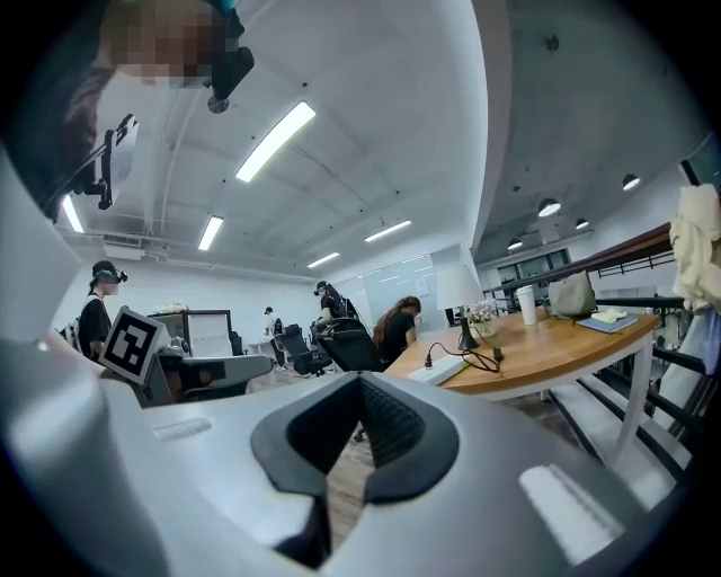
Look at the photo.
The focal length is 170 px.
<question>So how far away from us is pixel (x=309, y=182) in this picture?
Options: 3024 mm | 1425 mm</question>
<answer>3024 mm</answer>
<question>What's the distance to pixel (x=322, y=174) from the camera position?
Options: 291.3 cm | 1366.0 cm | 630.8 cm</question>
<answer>291.3 cm</answer>
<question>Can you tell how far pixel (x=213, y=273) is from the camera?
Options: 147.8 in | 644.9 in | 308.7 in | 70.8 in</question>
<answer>147.8 in</answer>
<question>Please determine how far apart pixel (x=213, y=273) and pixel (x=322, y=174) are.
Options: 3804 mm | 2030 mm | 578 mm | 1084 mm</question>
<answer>3804 mm</answer>
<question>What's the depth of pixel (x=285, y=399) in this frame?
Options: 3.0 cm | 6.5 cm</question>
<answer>6.5 cm</answer>
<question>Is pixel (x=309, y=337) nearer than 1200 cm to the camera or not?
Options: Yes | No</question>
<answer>Yes</answer>
